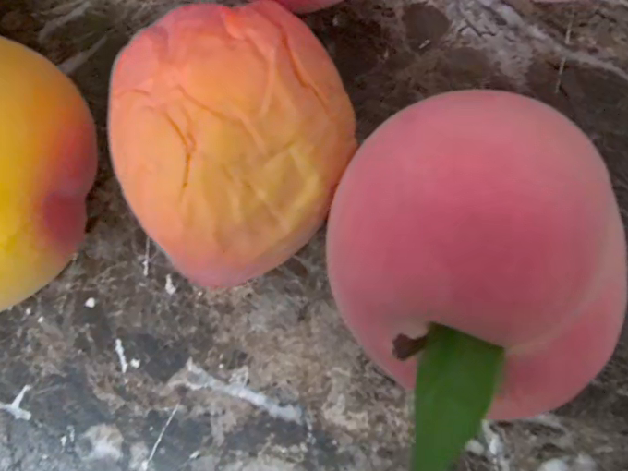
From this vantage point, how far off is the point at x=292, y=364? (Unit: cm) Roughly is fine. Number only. 21
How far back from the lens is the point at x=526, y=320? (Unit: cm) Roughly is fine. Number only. 13
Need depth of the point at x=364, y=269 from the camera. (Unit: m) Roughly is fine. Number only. 0.15
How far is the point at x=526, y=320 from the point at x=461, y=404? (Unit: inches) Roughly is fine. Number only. 1
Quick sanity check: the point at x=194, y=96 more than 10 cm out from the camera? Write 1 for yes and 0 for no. 1
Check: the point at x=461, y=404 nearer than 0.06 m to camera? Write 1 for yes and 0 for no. 0
